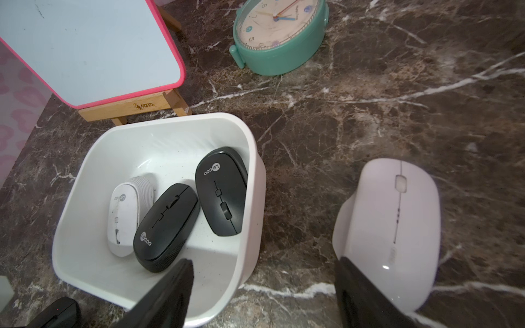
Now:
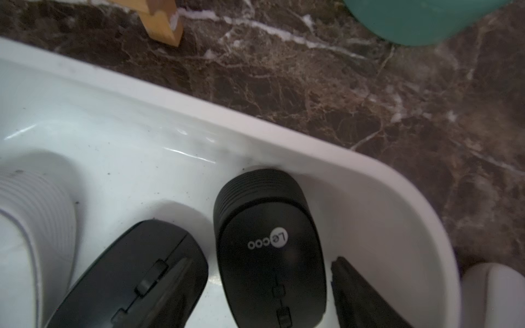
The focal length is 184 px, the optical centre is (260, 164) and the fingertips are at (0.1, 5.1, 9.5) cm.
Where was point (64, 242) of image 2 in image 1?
[148, 204]
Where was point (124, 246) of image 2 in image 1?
[165, 193]
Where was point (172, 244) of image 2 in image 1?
[181, 190]
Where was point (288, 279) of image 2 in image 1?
[222, 186]
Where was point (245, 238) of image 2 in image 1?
[203, 171]
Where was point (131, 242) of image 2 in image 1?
[167, 191]
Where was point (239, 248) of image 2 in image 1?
[201, 176]
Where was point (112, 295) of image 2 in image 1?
[158, 209]
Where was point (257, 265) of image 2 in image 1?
[208, 181]
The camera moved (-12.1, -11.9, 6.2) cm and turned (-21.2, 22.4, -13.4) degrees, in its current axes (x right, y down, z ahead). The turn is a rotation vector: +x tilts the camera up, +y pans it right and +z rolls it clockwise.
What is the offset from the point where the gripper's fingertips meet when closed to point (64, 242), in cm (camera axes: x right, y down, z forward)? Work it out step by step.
Same point in image 1: (148, 204)
Lens distortion: small
Corrected for the turn = (148, 204) rotated by (21.2, -22.4, 13.4) degrees = (5, 86)
Shift in y = 86 − 242 = -156 px
Pixels from centre = 86 − 164 = -78 px
Depth = (focal length × move down − pixels from centre × move ahead) ÷ shift = (184 × (-11.9) − (-78) × 6.2) ÷ (-156) = (-2189.6 − (-483.6)) ÷ (-156) = -1706 ÷ (-156) = 10.9 cm
Right of the camera ≈ -11.6 cm
Down from the camera ≈ 4.3 cm
From the fingertips = (right, down, depth) − fingertips = (-11.6, 4.3, 10.9) − (0.1, 5.1, 9.5) = (-11.7, -0.8, 1.4) cm
Between the fingers? no
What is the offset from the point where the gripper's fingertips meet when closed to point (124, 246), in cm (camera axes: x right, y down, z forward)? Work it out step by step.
Same point in image 1: (165, 193)
Lens distortion: small
Corrected for the turn = (165, 193) rotated by (21.2, -22.4, 13.4) degrees = (38, 77)
Shift in y = 77 − 246 = -169 px
Pixels from centre = 77 − 164 = -87 px
Depth = (focal length × move down − pixels from centre × move ahead) ÷ shift = (184 × (-11.9) − (-87) × 6.2) ÷ (-169) = (-2189.6 − (-539.4)) ÷ (-169) = -1650.2 ÷ (-169) = 9.8 cm
Right of the camera ≈ -7.2 cm
Down from the camera ≈ 4.1 cm
From the fingertips = (right, down, depth) − fingertips = (-7.2, 4.1, 9.8) − (0.1, 5.1, 9.5) = (-7.3, -1.0, 0.3) cm
Between the fingers? no
